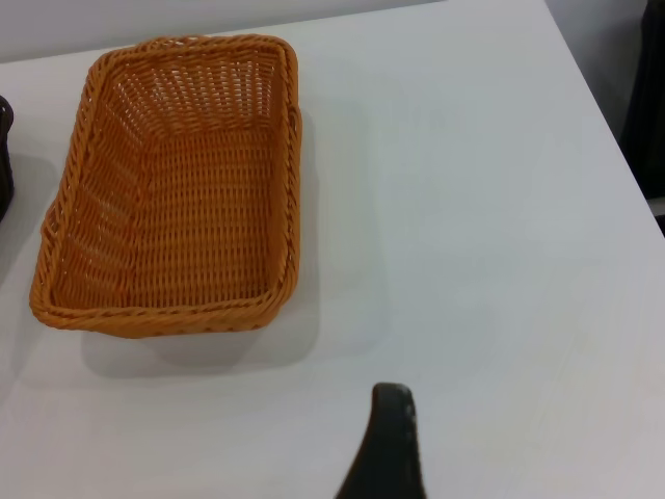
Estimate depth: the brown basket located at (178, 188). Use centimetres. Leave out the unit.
61.7
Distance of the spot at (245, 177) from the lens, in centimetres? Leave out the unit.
61.9
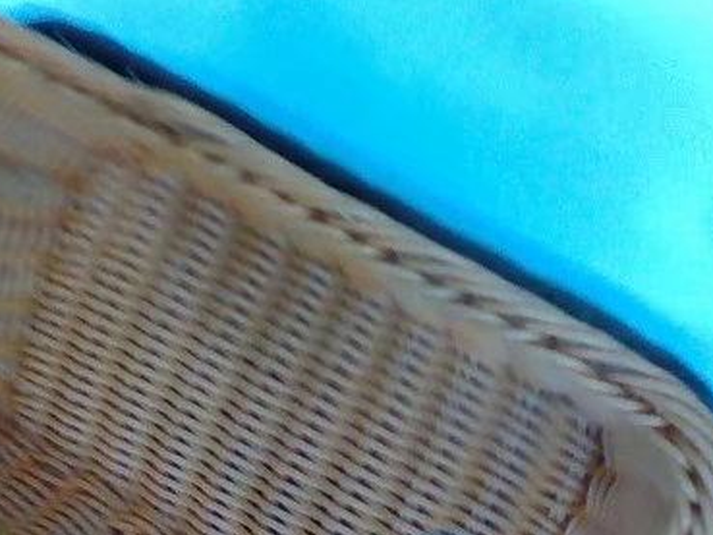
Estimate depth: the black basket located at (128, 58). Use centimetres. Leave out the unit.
50.0
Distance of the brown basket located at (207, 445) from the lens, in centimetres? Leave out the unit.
48.1
